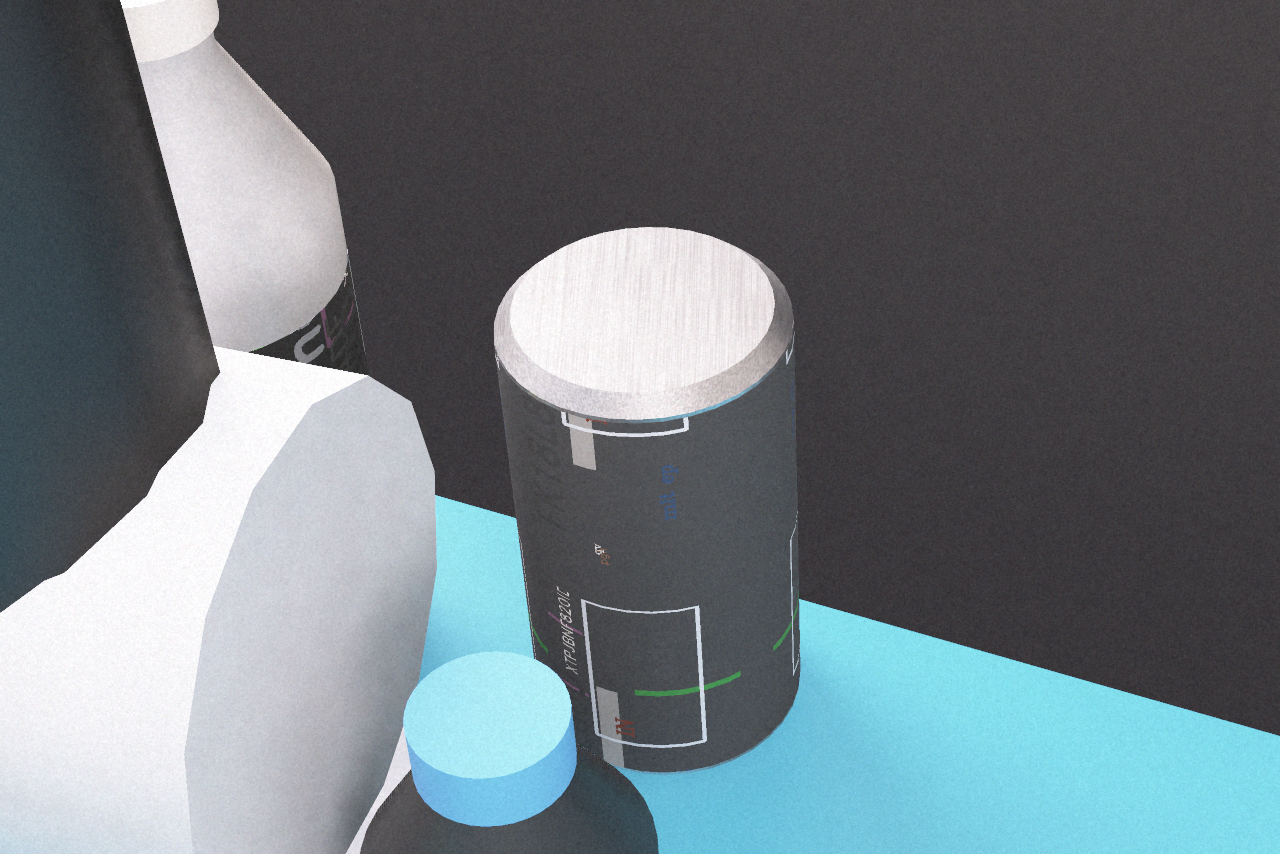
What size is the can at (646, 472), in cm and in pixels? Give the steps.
Real size ≈ 13.2 cm
Opposite edges: (642, 227), (652, 773)
Apparent size = sqrt((652 - 642)^2 + (773 - 227)^2) = 546 px
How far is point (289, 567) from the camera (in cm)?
42.6
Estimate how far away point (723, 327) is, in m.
0.507
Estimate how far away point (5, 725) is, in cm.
41.1
